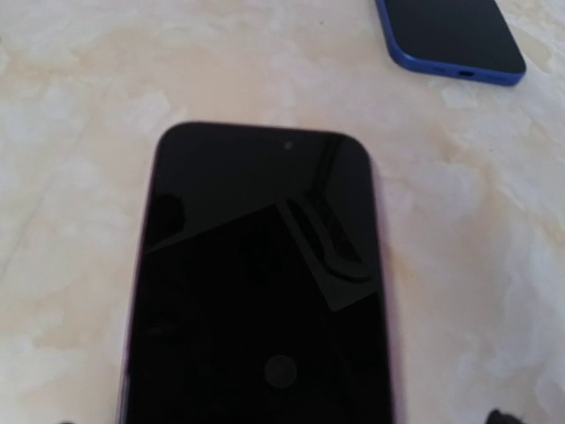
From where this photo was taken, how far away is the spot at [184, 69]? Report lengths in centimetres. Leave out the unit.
17.3
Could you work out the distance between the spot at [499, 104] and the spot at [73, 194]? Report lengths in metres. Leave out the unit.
0.181
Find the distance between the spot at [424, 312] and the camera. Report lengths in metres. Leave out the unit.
0.136
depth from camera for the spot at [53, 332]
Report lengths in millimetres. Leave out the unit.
117
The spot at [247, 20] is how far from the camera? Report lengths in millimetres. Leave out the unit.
194
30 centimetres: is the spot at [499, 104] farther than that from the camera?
no
